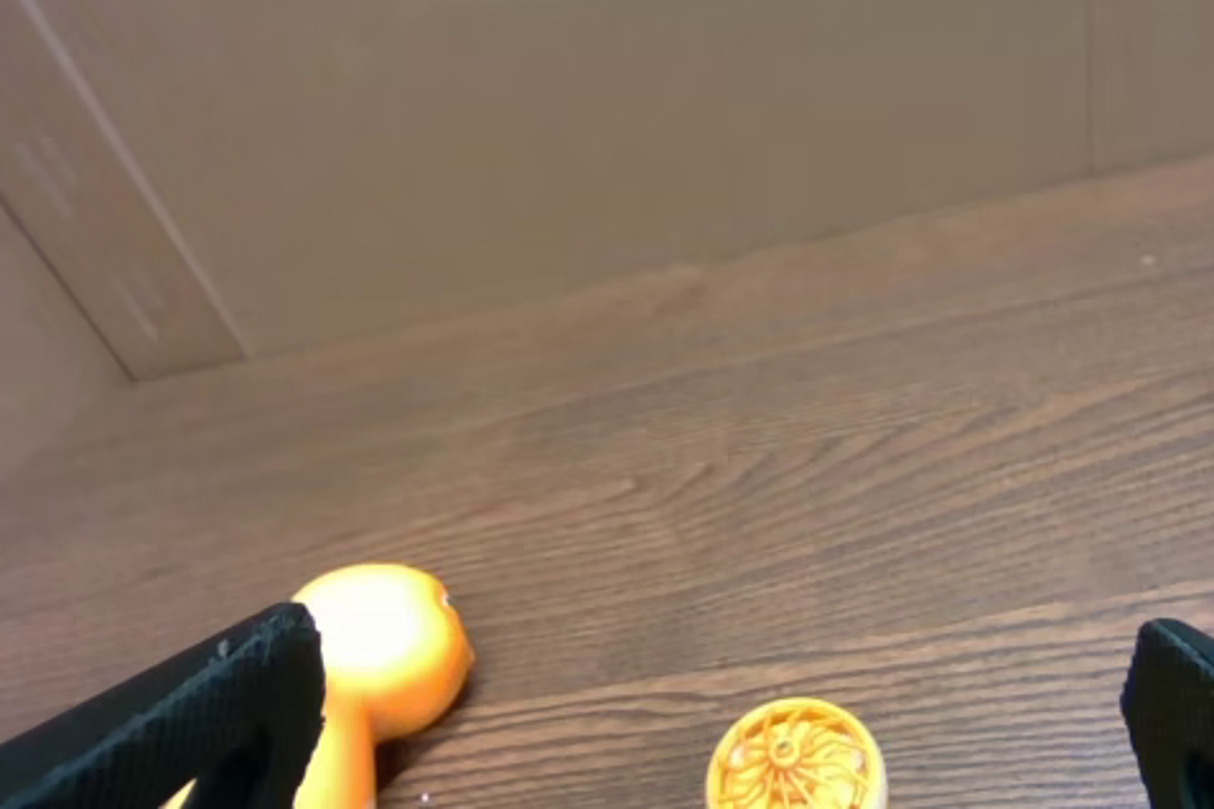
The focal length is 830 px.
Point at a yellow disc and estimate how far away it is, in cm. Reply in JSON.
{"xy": [797, 754], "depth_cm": 23.7}
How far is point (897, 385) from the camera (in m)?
0.42
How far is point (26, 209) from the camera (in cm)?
59.0
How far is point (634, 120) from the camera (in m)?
0.56
